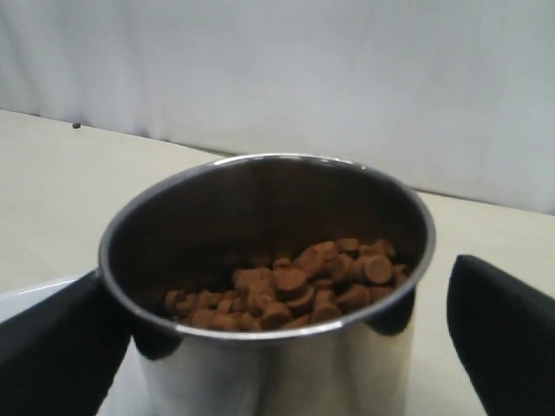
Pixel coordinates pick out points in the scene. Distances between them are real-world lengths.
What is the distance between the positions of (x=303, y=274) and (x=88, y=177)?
28.5 centimetres

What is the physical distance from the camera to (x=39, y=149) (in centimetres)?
40.9

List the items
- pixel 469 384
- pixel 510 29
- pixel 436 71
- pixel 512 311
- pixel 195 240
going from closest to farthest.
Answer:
pixel 512 311
pixel 195 240
pixel 469 384
pixel 510 29
pixel 436 71

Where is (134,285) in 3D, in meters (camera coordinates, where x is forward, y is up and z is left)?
(0.118, -0.026, 0.039)

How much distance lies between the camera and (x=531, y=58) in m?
0.23

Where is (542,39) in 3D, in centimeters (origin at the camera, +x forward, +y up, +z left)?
(22.6, 8.0, -13.9)

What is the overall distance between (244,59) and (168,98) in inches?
3.76

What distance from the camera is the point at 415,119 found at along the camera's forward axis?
11.04 inches

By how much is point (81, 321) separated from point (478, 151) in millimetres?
250

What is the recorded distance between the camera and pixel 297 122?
0.33 meters

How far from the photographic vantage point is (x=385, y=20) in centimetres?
26.1

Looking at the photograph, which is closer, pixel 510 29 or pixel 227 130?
pixel 510 29

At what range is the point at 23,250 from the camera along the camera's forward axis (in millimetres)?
253

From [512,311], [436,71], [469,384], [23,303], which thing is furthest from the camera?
[436,71]

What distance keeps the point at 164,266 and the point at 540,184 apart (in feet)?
0.77

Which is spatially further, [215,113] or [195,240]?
[215,113]

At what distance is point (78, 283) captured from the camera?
0.330 ft

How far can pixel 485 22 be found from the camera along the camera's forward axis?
0.23 m

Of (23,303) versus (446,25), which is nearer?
(23,303)

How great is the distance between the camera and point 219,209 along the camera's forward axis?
0.468 ft

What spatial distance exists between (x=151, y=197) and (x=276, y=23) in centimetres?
21.1

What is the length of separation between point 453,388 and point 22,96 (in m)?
0.53

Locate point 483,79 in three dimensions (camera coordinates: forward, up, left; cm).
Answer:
(24.9, 6.5, -11.9)
